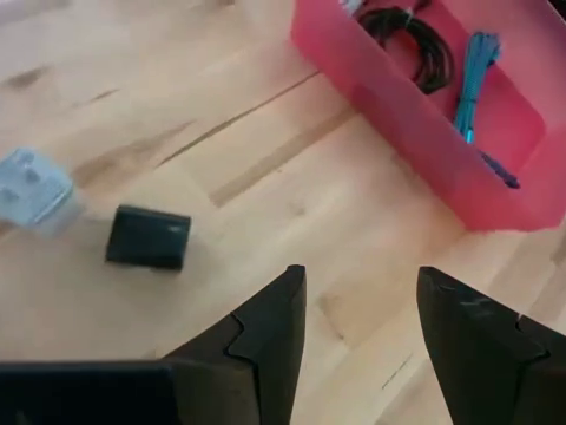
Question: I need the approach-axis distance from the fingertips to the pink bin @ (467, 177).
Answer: 17.5 cm

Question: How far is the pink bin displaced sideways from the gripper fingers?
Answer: 9.1 cm to the right

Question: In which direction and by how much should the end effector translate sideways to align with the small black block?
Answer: 10.6 cm to the left

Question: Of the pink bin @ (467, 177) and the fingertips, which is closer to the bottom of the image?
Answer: the fingertips

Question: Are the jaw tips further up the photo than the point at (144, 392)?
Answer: yes

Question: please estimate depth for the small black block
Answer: 20.3 cm

